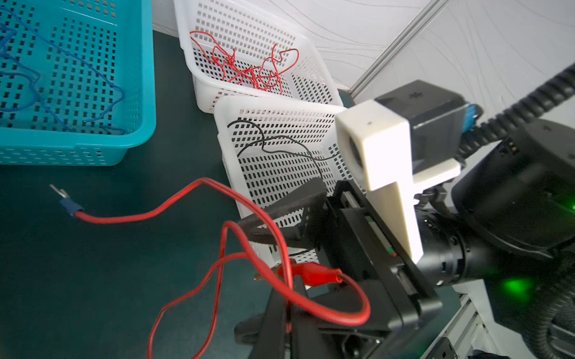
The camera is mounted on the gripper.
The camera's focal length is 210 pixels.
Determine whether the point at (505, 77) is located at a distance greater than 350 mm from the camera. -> yes
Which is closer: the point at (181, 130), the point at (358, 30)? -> point at (181, 130)
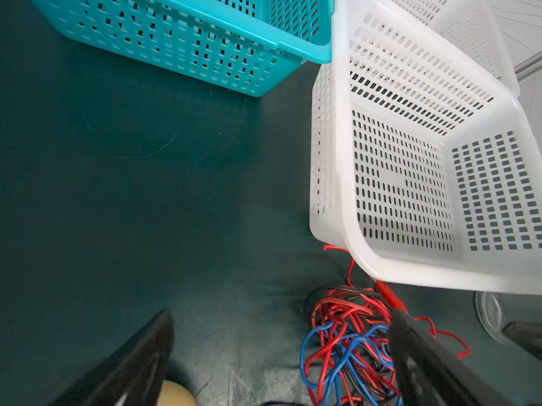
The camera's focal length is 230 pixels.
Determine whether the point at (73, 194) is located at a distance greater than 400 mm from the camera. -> no
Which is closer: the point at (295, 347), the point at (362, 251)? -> point at (362, 251)
